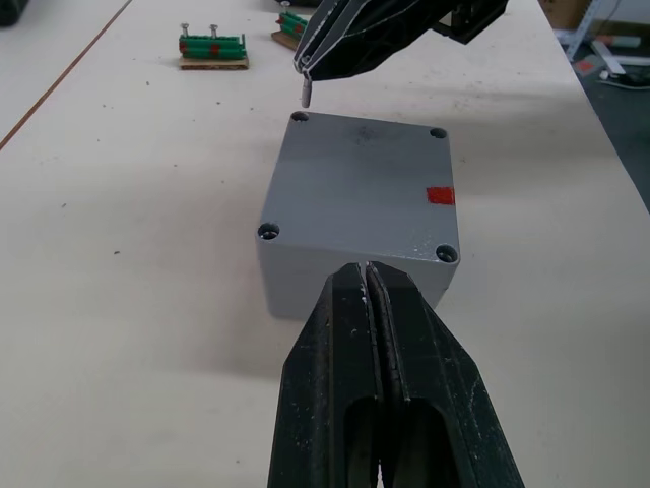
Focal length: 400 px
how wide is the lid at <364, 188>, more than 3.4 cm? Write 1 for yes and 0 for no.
1
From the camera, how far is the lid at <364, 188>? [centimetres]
The lid at <364, 188> sits about 15.3 cm away.
